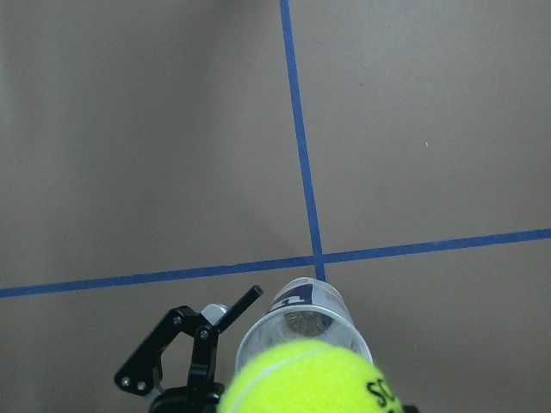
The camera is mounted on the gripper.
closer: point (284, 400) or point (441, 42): point (284, 400)
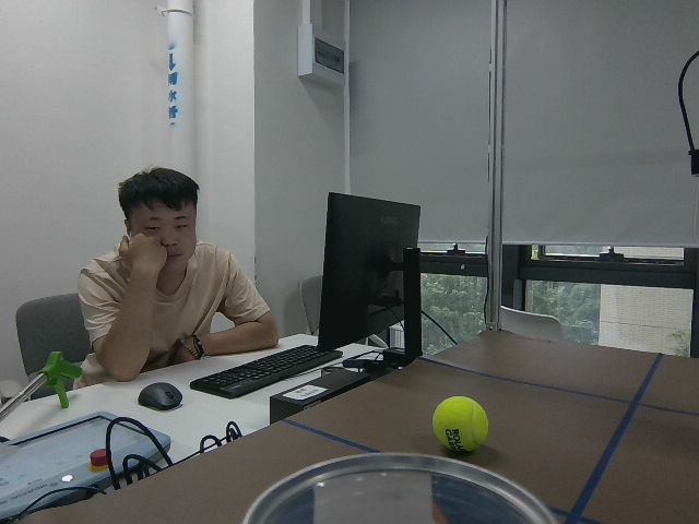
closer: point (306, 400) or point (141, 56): point (306, 400)
